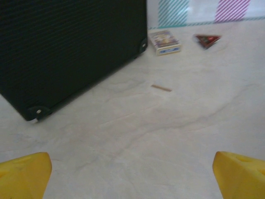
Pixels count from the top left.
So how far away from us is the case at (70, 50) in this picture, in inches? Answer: 9.8 in
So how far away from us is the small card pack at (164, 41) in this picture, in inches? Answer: 15.6 in
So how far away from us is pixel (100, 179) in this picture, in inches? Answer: 8.2 in
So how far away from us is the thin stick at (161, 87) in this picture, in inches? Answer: 12.3 in
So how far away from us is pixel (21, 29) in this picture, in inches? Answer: 7.5 in
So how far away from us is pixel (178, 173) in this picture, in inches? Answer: 8.0 in
